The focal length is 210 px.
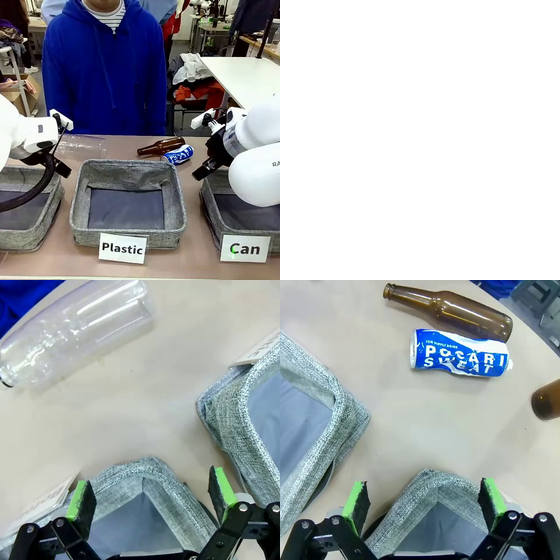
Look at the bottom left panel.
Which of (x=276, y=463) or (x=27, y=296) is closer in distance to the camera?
(x=276, y=463)

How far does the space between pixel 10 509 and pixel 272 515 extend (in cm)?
35.4

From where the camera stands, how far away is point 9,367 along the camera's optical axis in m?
0.229

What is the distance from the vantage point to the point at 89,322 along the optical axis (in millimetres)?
228

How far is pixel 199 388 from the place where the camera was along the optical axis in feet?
0.816

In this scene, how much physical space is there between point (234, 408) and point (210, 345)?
152 mm

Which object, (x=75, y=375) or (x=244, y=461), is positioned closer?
(x=244, y=461)

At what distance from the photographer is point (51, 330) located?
0.219 meters

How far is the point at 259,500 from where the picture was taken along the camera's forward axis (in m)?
0.172

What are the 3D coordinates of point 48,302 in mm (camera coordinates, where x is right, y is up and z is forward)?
(-158, 205, 303)

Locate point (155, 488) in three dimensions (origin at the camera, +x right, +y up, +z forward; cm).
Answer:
(1.8, -7.9, 23.3)

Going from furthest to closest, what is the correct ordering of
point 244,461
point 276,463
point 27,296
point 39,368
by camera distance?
point 27,296
point 39,368
point 276,463
point 244,461

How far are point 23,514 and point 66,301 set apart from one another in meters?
0.306

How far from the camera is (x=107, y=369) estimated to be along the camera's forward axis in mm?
271

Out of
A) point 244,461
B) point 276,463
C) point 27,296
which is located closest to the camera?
point 244,461

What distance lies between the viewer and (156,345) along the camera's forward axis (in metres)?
0.263

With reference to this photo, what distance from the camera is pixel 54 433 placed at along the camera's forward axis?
275mm

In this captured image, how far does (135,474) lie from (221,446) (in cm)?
11.1

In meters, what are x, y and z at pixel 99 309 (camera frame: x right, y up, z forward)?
(-0.045, 0.126, 0.216)

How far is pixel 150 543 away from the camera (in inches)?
9.24

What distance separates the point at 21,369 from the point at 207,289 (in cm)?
28.3

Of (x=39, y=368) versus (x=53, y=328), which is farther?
(x=39, y=368)

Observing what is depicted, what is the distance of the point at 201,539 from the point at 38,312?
42.5 cm
